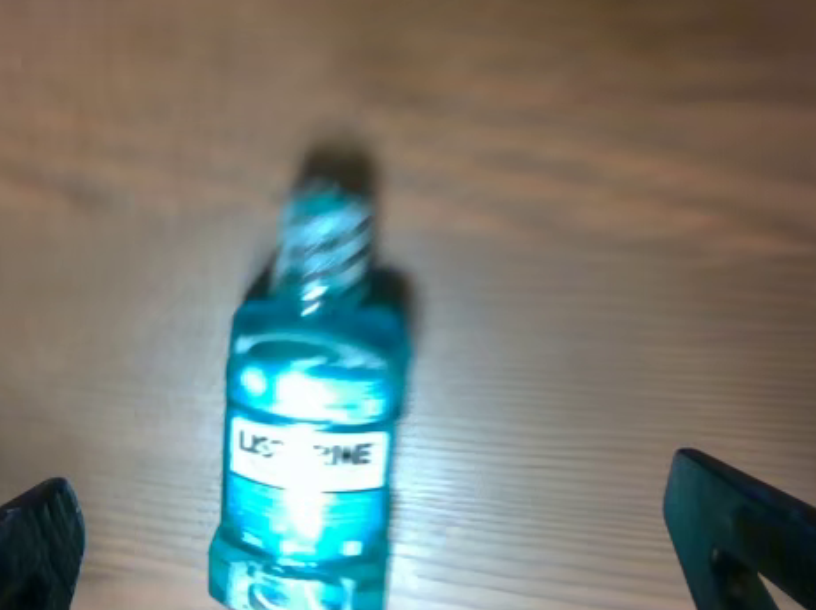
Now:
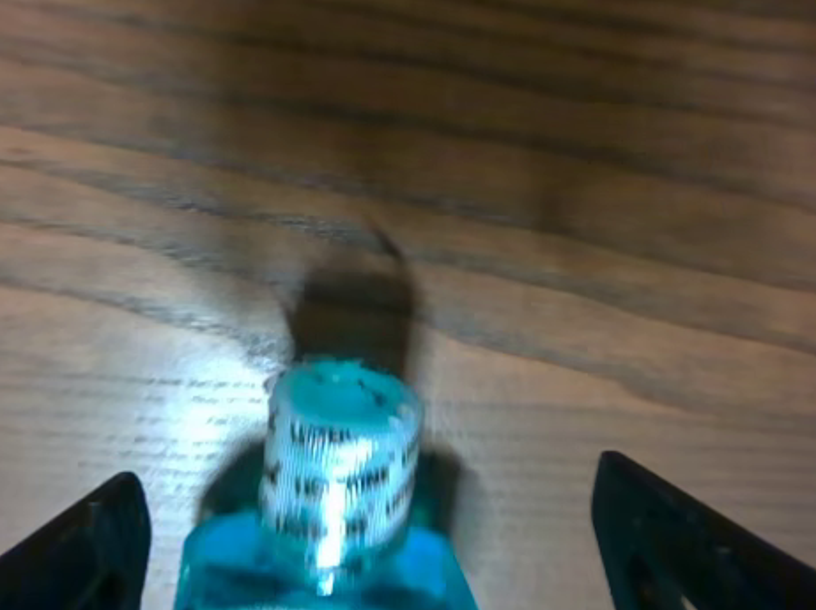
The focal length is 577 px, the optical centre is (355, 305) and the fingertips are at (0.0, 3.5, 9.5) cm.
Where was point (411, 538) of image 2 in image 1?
[371, 313]
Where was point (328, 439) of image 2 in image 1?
[308, 220]
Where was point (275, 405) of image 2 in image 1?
[284, 208]
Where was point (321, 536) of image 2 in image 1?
[304, 281]
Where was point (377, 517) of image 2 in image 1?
[337, 268]
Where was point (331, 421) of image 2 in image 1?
[311, 210]
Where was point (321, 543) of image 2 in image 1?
[304, 286]
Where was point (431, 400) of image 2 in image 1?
[388, 231]
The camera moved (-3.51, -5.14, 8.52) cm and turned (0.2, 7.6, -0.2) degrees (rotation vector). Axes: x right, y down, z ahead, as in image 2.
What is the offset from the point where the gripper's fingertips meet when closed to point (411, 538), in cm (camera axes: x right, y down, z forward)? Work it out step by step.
Same point in image 1: (371, 313)
Lens distortion: small
With the camera's turn undone = (371, 313) rotated by (-0.2, -7.6, 0.2) degrees = (294, 315)
Disparity in y = 315 - 538 = -223 px
Pixels from centre = 315 - 305 = 10 px
Depth = (focal length * move down - pixels from centre * move ahead) / disparity = (577 * (-5.14) - 10 * 8.52) / (-223) = (-2965.78 - 85.2) / (-223) = -3050.98 / (-223) = 13.7 cm
Right of the camera = (x - centre x) * depth / focal length = (411 - 355) * 13.7 / 577 = 1.3 cm
Down from the camera = (y - centre y) * depth / focal length = (538 - 305) * 13.7 / 577 = 5.5 cm
From the fingertips = (right, down, depth) - fingertips = (1.3, 5.5, 13.7) - (0.0, 3.5, 9.5) = (1.3, 2.0, 4.2) cm
Between the fingers? no
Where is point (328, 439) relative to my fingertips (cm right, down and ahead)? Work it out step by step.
Same point in image 1: (308, 220)
Lens distortion: small
With the camera's turn undone = (308, 220) rotated by (-0.2, -7.6, 0.2) degrees = (230, 220)
Disparity in y = 220 - 439 = -219 px
Pixels from centre = 220 - 305 = -85 px
Depth = (focal length * move down - pixels from centre * move ahead) / disparity = (577 * (-5.14) - (-85) * 8.52) / (-219) = (-2965.78 - (-724.2)) / (-219) = -2241.58 / (-219) = 10.2 cm
Right of the camera = (x - centre x) * depth / focal length = (328 - 355) * 10.2 / 577 = -0.5 cm
Down from the camera = (y - centre y) * depth / focal length = (439 - 305) * 10.2 / 577 = 2.4 cm
From the fingertips = (right, down, depth) - fingertips = (-0.5, 2.4, 10.2) - (0.0, 3.5, 9.5) = (-0.5, -1.1, 0.7) cm
Between the fingers? maybe
